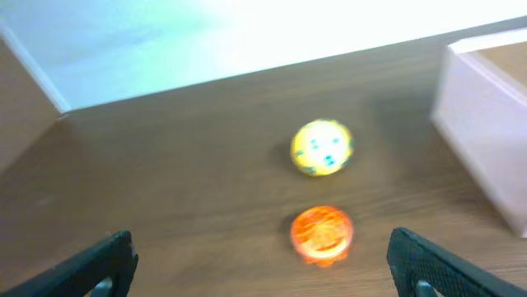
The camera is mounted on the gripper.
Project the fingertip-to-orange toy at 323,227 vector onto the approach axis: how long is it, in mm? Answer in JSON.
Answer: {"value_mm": 118}
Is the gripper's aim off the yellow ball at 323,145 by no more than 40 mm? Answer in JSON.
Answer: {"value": false}
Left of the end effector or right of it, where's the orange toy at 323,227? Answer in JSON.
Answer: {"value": "right"}
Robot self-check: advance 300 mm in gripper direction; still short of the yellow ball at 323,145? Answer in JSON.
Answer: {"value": false}
